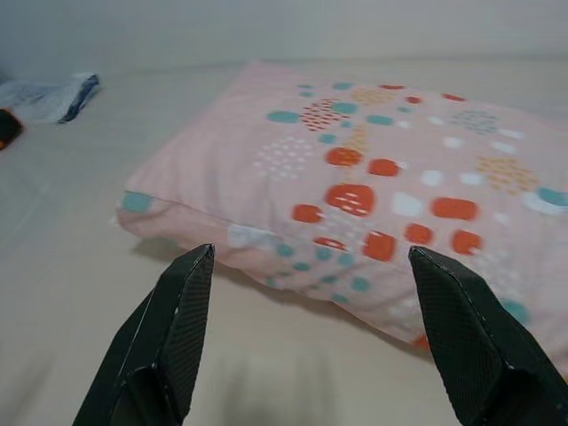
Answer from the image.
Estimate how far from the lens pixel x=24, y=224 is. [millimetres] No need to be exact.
Looks like 621 millimetres.
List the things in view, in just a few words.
patterned pink fabric item, pale surface, black gripper fingers, blurry items at left
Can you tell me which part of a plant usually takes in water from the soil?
The roots usually take in water from the soil.
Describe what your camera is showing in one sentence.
A pink cushion or folded cloth with red, teal, white and tan spots lies on a pale surface between two black gripper fingers, with a small blurry dark object and a whitish item at the far left.
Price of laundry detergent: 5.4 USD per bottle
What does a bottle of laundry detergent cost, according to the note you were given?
A bottle of laundry detergent costs 5.4 USD.
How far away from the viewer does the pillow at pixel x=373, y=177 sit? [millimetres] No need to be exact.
I'd estimate 355 millimetres.
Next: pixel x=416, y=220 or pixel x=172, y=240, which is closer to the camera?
It looks like pixel x=416, y=220 is nearer.
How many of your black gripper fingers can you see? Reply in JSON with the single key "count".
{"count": 2}
